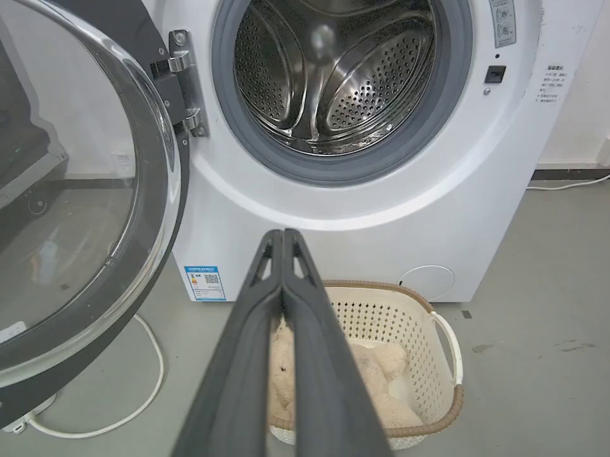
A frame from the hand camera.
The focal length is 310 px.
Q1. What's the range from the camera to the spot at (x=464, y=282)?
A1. 0.636 m

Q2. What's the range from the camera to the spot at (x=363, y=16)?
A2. 0.659 m

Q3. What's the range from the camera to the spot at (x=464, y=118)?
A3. 0.445 m

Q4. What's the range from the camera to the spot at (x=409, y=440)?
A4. 0.423 m

